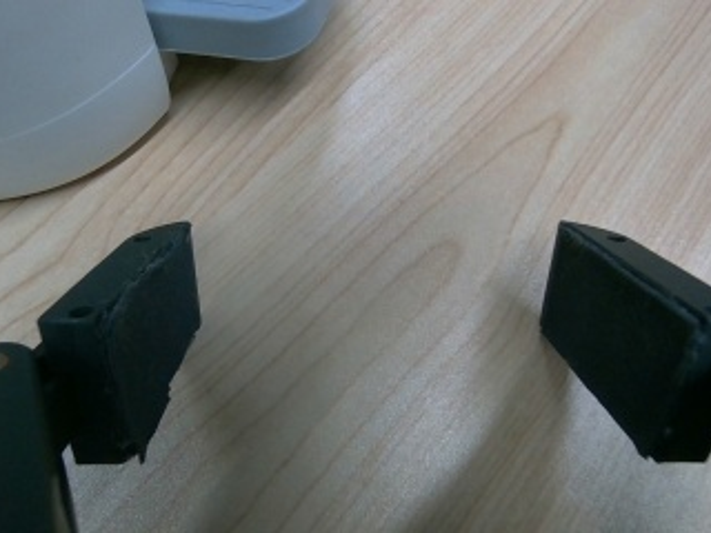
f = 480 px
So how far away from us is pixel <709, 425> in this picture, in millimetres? It's about 69 mm away.
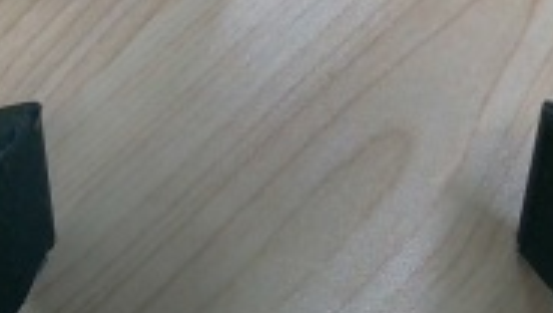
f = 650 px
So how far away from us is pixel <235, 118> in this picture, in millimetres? It's about 114 mm away.
